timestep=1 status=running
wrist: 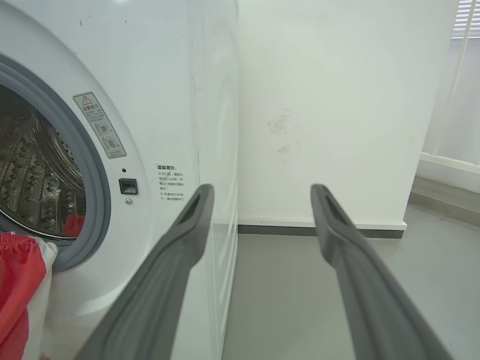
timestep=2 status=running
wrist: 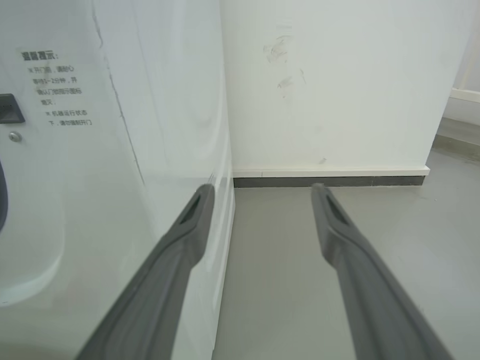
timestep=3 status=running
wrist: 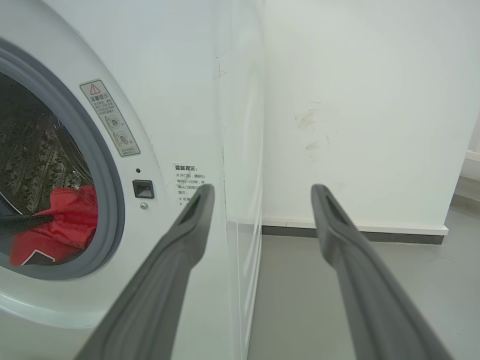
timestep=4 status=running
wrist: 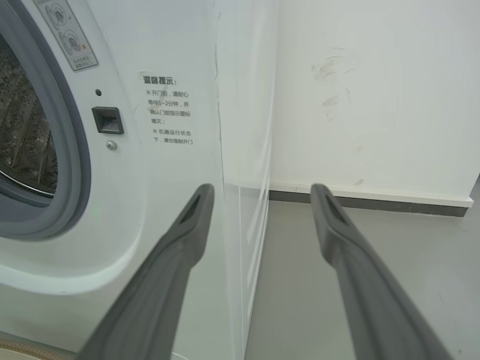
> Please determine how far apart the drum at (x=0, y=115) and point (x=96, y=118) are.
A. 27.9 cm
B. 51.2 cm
B.
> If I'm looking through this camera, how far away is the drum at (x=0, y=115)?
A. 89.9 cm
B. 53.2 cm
B.
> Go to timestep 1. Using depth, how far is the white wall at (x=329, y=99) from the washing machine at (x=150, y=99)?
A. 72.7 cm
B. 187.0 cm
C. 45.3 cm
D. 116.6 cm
A.
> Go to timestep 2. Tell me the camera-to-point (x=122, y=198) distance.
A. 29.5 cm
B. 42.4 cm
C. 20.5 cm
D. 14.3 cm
C.
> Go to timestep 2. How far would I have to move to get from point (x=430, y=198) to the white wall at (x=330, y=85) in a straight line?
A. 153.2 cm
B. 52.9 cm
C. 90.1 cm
B.
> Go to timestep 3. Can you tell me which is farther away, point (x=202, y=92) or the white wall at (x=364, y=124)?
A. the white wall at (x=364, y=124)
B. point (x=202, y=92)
A.
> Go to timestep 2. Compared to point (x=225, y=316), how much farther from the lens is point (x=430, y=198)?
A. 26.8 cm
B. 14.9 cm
A.
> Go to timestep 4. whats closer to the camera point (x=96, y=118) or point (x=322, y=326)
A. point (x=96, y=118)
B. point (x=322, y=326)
A.
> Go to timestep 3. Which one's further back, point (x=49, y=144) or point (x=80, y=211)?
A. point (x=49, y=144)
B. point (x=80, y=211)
A.
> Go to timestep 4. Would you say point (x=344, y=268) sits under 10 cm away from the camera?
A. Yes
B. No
A.
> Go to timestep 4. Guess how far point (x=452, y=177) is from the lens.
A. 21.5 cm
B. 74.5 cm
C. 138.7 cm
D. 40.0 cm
B.
